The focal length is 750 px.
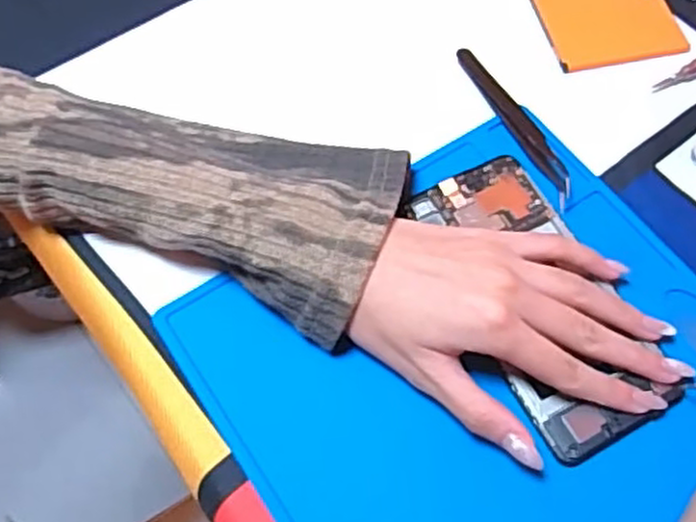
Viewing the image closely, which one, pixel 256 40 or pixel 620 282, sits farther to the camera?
pixel 256 40

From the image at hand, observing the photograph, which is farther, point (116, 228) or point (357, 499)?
point (116, 228)

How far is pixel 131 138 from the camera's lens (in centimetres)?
35.4

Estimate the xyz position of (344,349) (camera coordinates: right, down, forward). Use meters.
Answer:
(-0.001, 0.041, 0.346)

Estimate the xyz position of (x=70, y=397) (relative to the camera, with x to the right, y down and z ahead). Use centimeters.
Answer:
(-40.7, 20.3, 116.2)

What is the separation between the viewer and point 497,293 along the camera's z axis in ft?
1.02

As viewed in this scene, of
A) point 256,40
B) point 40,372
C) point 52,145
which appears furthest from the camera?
point 40,372

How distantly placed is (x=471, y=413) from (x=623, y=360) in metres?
0.07

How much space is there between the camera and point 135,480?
1081 millimetres

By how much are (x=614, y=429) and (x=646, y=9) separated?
28.1 centimetres

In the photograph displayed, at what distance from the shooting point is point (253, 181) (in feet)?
1.13

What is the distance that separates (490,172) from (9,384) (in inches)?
39.66

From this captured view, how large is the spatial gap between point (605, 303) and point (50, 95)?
27.4 cm

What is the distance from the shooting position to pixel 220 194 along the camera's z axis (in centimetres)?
33.7

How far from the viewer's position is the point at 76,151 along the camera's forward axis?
350mm

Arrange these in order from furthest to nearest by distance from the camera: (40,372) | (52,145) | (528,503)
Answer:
(40,372)
(52,145)
(528,503)

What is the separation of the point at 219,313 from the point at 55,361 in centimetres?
91.8

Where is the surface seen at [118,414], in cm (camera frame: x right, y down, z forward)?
(-33.2, 22.6, 114.3)

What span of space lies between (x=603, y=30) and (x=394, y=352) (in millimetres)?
278

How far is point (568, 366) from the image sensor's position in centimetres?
31.3

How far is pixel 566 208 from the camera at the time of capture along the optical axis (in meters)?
0.38

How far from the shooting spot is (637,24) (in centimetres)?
46.3
